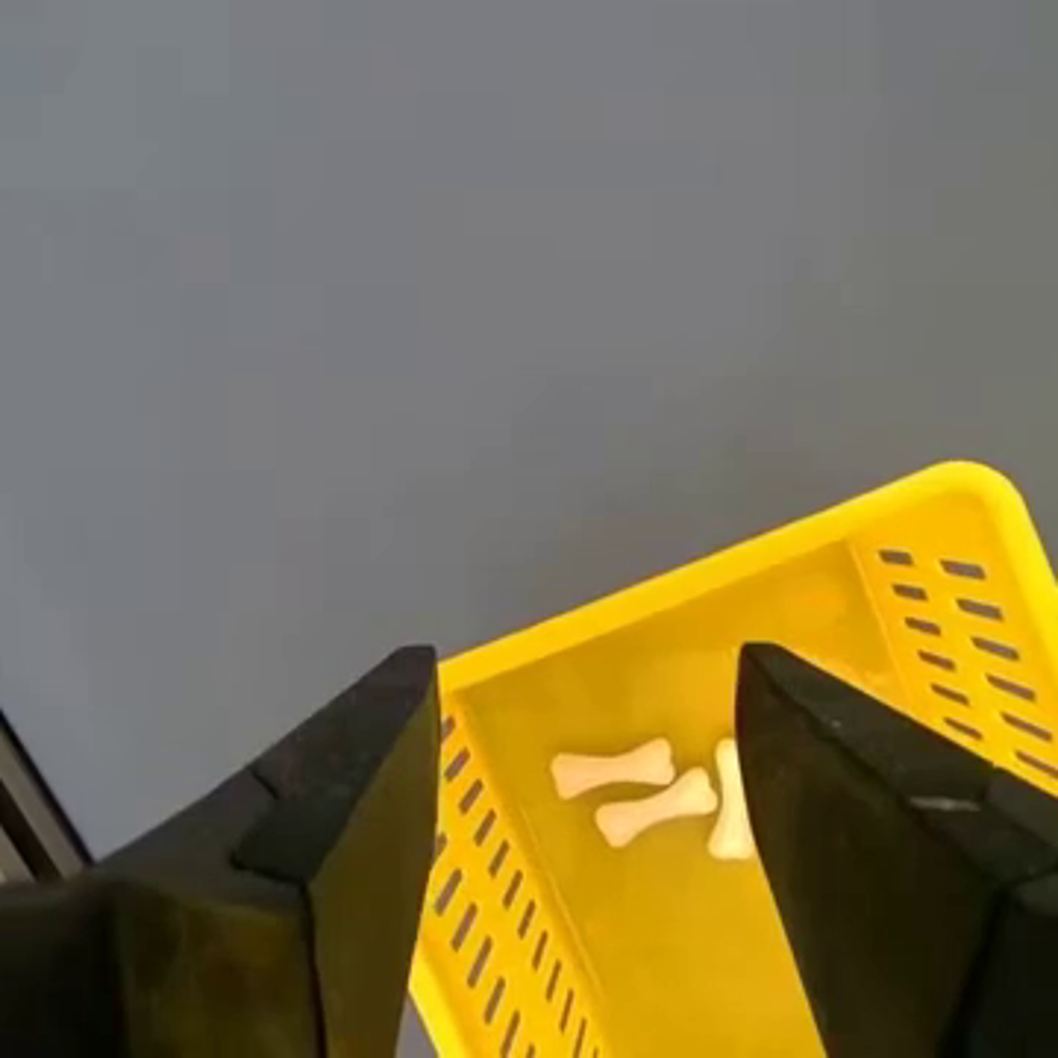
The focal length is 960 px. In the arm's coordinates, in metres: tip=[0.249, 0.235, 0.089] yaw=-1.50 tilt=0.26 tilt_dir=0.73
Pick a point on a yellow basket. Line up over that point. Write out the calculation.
Yellow basket: pixel (601, 950)
Spot straight below the gripper: (618, 620)
Error right in the image: about -0.004 m
Error up in the image: about -0.089 m
Image right, in the arm's axes = (cos(yaw), sin(yaw)) = (cos(-1.50), sin(-1.50)) = (0.071, -0.997)
Image up, in the arm's axes = (-sin(yaw), cos(yaw)) = (0.997, 0.071)
Move = error right * image right + error up * image up = -0.004 * (0.071, -0.997) + (-0.089) * (0.997, 0.071) = (-0.089, -0.002) m
Target = tip + move = (0.249, 0.235) + (-0.089, -0.002) = (0.160, 0.233) m
Distance to move = sqrt((-0.089)^2 + (-0.002)^2) = 0.089 m
Lined up before the move (within 0.02 m)? 0.089 >= 0.02, so no
